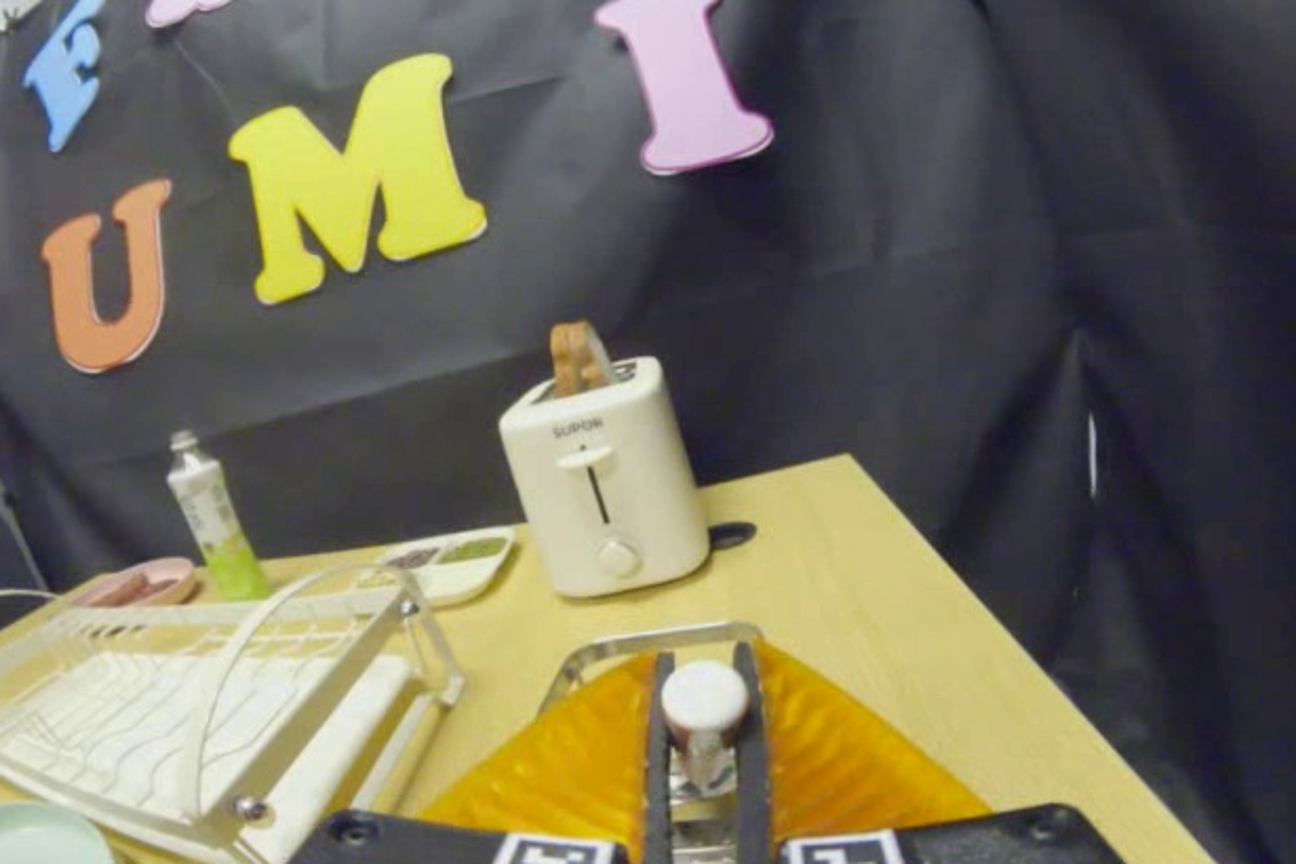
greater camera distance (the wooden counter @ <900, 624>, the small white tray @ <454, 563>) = the small white tray
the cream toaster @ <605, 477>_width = 120 millimeters
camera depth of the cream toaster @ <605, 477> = 447 millimeters
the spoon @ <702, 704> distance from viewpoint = 107 millimeters
